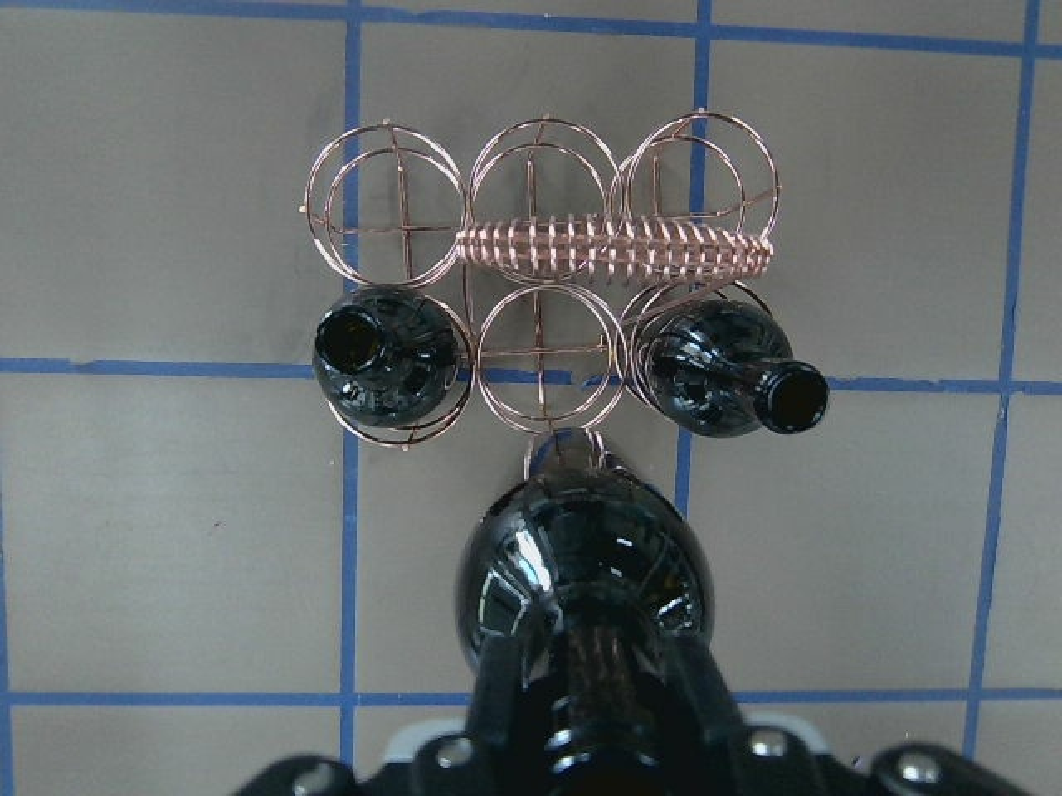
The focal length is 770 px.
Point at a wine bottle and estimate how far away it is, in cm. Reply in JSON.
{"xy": [385, 344], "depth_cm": 28.6}
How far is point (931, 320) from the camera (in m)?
0.558
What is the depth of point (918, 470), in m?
0.570
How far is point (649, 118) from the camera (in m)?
0.530
